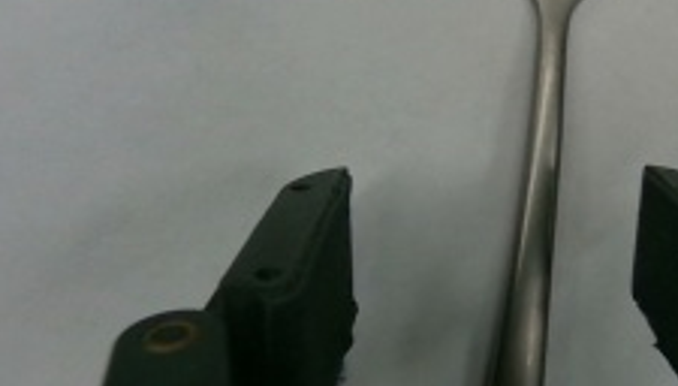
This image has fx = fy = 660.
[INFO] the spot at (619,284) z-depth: 117 mm
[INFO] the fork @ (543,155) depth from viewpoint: 118 mm
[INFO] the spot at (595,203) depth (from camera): 118 mm
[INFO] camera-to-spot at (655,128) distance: 117 mm
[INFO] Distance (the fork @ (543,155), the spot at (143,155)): 73 mm
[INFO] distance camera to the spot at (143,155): 124 mm
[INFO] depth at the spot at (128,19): 124 mm
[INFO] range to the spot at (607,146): 117 mm
